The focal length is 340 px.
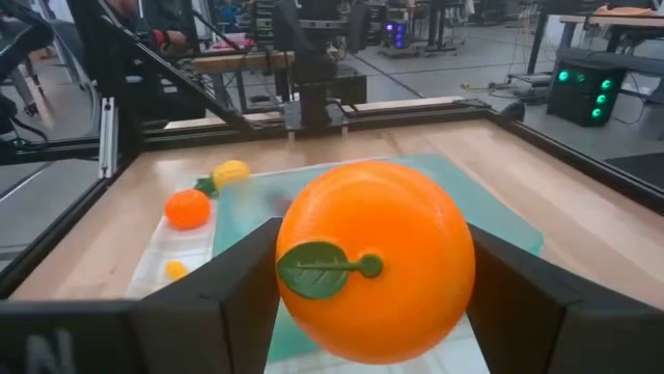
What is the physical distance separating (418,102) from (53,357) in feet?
2.828

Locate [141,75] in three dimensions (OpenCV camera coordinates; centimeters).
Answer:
(-36.6, -21.6, 64.8)

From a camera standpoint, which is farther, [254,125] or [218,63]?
[218,63]

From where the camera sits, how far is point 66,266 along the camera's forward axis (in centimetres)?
36.5

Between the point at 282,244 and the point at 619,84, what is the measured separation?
3837mm

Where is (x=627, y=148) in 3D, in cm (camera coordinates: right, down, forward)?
(227.3, -29.4, 254.9)

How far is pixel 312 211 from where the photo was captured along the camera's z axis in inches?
2.99

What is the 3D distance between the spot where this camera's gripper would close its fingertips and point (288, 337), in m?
0.171

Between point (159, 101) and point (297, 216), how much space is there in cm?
204.7

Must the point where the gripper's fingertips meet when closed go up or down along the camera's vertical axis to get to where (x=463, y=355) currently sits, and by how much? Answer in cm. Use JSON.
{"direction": "down", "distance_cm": 10.7}

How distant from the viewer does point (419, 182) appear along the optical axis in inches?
3.05

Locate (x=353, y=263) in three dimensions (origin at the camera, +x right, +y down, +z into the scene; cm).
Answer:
(0.5, 1.6, 7.0)

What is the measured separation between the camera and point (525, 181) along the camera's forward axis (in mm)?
480

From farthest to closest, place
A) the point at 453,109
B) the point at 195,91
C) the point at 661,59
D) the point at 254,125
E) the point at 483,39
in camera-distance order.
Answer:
the point at 483,39
the point at 661,59
the point at 453,109
the point at 254,125
the point at 195,91

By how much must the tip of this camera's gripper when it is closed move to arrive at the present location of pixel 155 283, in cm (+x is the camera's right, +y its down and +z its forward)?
(-17.9, 7.5, 21.4)

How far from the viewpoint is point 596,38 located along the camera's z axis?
3.699m

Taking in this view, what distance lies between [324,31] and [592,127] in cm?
342.7

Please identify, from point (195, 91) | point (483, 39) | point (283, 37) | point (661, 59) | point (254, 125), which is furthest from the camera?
point (483, 39)

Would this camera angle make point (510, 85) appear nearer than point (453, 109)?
No

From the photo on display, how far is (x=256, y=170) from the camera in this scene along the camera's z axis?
55.6cm

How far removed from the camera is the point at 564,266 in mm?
329

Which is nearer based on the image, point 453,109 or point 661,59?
point 453,109

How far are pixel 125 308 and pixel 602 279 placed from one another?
0.397m

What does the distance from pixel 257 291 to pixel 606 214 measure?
0.474m

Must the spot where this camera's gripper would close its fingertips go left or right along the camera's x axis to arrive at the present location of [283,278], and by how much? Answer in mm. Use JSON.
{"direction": "left", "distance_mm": 21}

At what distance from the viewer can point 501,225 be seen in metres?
0.301

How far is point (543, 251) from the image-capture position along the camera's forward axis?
35.1cm
